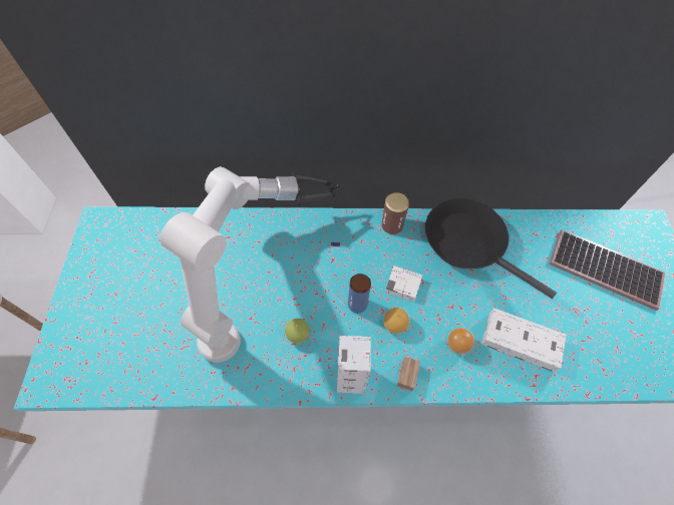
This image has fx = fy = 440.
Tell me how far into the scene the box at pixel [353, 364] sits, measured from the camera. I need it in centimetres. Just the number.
90.6
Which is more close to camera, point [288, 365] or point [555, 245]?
point [288, 365]
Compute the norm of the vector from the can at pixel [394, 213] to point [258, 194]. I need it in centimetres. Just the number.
36.8
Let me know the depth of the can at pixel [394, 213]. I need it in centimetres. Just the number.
120.9
